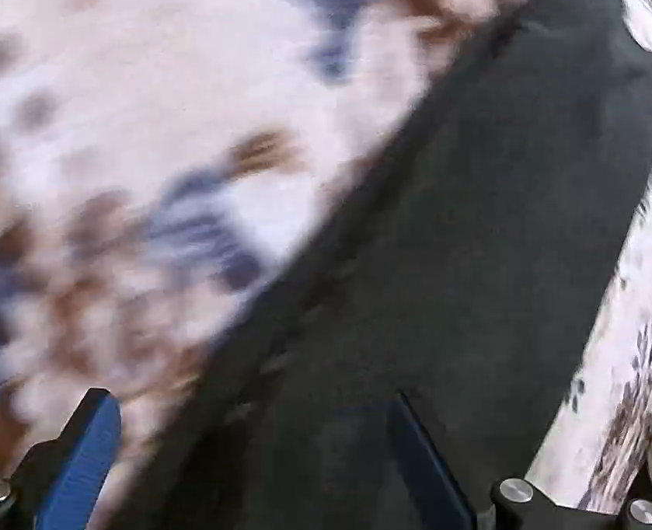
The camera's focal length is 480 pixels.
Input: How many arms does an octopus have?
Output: An octopus has eight arms.
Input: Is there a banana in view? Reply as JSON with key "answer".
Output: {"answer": "no"}
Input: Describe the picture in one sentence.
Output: A gripper with blue-padded fingers is over a dark piece of fabric, with a pale cloth printed in brown and blue on either side of it.
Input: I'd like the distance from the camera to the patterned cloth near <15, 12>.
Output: approximately 0.101 metres
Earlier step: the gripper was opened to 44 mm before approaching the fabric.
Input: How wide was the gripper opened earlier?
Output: It was opened to 44 mm.
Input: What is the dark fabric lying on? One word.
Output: Cloth
